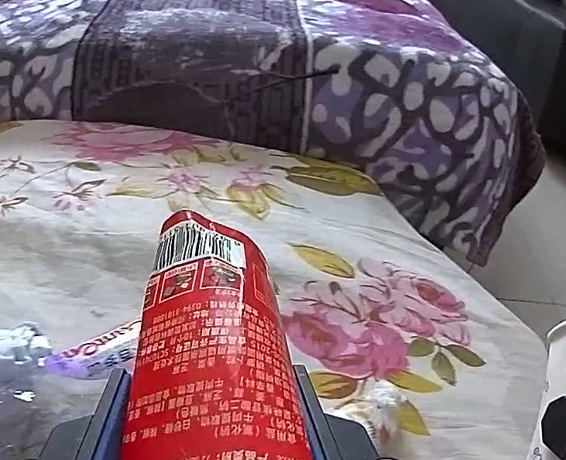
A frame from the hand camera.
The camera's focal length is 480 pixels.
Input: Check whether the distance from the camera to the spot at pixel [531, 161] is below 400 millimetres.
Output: no
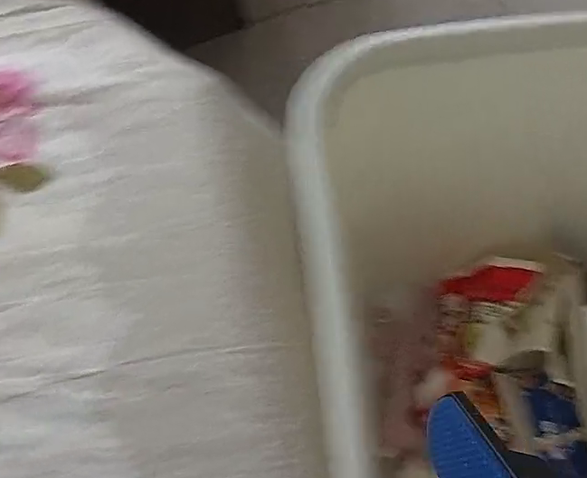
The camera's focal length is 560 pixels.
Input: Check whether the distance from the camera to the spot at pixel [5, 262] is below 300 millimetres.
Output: yes
